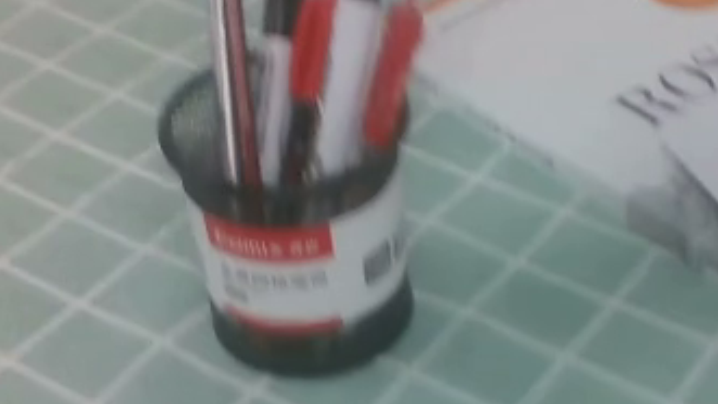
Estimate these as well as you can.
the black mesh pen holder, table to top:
10cm
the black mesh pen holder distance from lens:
49cm
